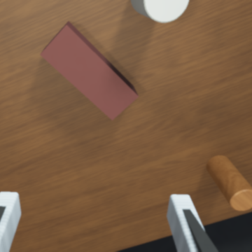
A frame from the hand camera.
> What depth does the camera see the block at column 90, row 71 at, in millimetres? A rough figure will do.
296
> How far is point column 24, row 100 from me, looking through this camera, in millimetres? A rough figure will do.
339
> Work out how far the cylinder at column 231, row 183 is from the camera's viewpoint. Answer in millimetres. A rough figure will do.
360
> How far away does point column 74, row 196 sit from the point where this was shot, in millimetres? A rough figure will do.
417
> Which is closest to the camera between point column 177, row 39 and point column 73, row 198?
point column 177, row 39
